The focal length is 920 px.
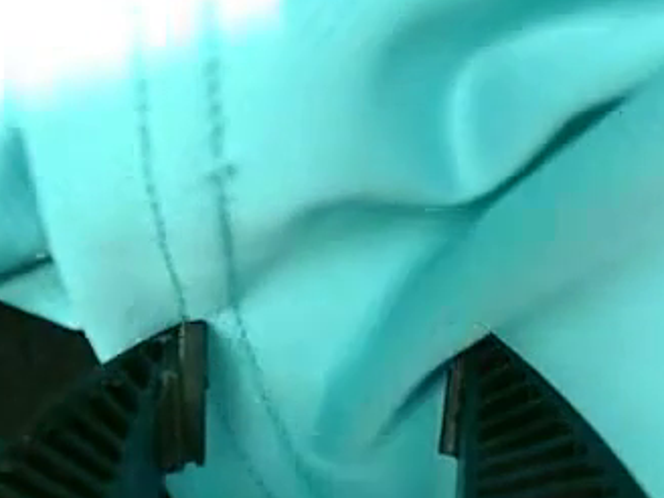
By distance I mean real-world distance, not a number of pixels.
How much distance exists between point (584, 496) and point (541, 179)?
0.04 m

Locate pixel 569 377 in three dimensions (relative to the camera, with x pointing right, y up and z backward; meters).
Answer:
(0.033, -0.018, -0.133)

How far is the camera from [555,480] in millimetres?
97

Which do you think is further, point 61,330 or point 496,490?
point 61,330

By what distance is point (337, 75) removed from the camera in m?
0.11

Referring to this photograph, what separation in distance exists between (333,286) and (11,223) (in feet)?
0.14

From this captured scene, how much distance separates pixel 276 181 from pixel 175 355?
0.03 meters

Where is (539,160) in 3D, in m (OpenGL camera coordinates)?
(0.027, 0.011, -0.120)

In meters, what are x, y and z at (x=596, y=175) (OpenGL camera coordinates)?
(0.033, 0.009, -0.116)

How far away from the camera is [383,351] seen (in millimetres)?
125

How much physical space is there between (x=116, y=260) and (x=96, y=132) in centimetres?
1.8

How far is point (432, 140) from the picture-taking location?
0.12m

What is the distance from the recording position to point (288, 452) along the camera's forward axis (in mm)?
134

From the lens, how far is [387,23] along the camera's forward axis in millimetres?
106

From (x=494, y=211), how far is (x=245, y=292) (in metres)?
0.03

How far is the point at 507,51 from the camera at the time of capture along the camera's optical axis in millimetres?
112

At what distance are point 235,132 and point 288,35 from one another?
0.01 m

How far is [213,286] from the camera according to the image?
122 millimetres

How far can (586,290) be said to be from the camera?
125mm
